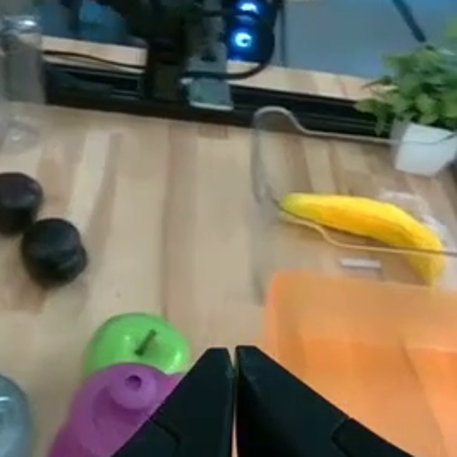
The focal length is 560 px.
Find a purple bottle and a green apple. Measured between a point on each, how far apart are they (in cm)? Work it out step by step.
Purple bottle: at (126, 390), depth: about 20.0 cm
Green apple: at (136, 337), depth: about 37.5 cm
Gap across the image: about 1.3 cm
Depth gap = 37.5 - 20.0 = 17.5 cm
Straight-line distance = sqrt(gap across the image^2 + depth gap^2) = sqrt(1.3^2 + 17.5^2) = 17.5 cm
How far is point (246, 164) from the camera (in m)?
0.656
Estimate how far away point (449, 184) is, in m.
0.679
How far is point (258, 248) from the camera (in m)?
0.555
